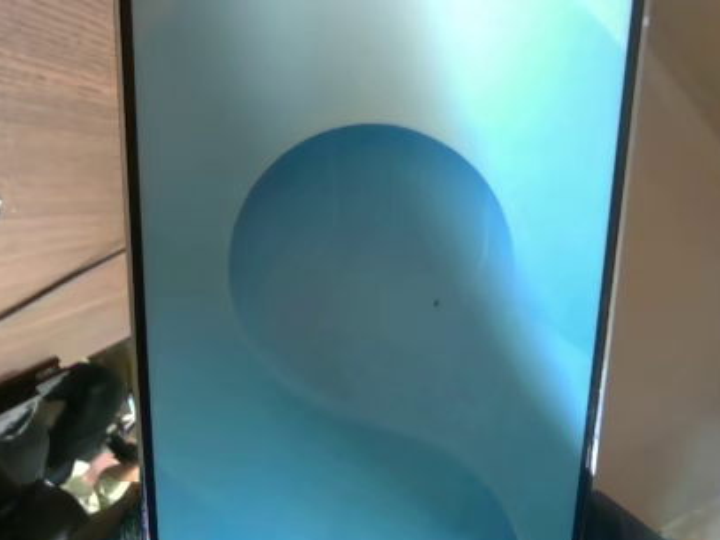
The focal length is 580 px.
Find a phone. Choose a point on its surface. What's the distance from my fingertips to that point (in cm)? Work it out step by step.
Where the fingertips would meet: at (356, 523), depth ~ 9.5 cm
Phone: at (379, 140), depth ~ 8.1 cm
Ahead = object depth - fingertip depth = 8.1 - 9.5 = -1.4 cm
Right of the fingertips ~ 0.3 cm
Down from the fingertips ~ -5.9 cm
Straight-line distance = sqrt(ahead**2 + right**2 + down**2) = sqrt((-1.4)**2 + 0.3**2 + (-5.9)**2) = 6.1 cm
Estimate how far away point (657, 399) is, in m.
0.89
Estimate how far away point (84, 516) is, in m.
0.50
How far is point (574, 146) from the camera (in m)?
0.08
